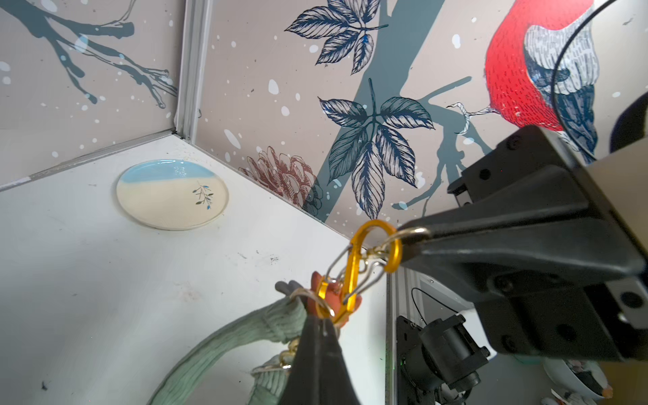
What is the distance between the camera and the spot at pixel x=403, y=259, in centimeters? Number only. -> 8.9
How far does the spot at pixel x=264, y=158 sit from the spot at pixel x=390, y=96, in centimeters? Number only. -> 39.0
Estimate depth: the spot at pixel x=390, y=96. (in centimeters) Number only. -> 53.2
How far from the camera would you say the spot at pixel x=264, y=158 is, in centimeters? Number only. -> 69.9
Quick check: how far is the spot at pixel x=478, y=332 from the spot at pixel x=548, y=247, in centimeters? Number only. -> 35.6
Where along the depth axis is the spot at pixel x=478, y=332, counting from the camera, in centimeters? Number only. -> 34.8
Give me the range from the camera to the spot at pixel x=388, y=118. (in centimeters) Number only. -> 55.5
